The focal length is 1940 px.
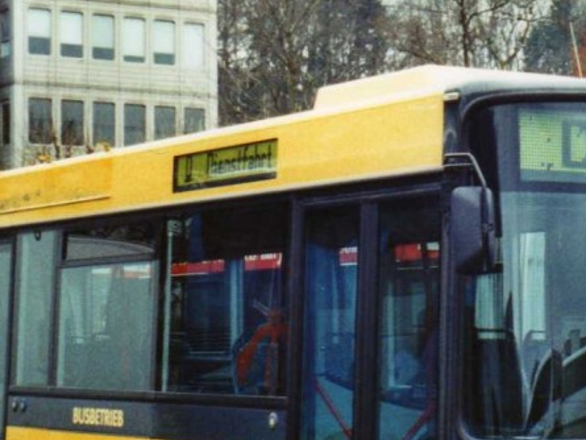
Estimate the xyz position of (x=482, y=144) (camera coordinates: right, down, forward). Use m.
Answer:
(0.82, -0.33, 8.41)

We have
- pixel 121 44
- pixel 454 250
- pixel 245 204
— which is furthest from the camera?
pixel 121 44

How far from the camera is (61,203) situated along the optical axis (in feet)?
41.9

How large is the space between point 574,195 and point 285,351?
2.09 m

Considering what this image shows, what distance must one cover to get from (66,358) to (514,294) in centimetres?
492

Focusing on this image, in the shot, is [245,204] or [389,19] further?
[389,19]

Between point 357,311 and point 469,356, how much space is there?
107cm

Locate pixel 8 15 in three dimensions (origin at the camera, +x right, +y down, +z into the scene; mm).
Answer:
(-10342, -7462, 71503)

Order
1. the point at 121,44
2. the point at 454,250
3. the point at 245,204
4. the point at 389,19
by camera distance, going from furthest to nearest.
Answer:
1. the point at 121,44
2. the point at 389,19
3. the point at 245,204
4. the point at 454,250

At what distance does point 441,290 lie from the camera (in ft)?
27.7

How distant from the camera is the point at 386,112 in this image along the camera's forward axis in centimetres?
910

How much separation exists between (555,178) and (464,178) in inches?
15.5

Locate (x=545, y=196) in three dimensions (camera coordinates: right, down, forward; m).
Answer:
(1.09, -0.10, 8.30)

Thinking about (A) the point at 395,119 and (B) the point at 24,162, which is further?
(B) the point at 24,162

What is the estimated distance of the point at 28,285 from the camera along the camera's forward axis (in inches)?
519

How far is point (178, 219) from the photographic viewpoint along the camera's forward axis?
11.2 meters

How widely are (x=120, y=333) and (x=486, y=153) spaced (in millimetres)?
3958

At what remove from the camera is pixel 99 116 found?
72851 millimetres

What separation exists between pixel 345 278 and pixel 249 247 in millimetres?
1107

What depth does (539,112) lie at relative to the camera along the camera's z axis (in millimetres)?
8423

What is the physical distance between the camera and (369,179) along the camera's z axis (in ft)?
30.2

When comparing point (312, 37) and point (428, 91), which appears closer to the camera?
point (428, 91)

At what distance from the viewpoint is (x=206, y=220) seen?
1086 centimetres
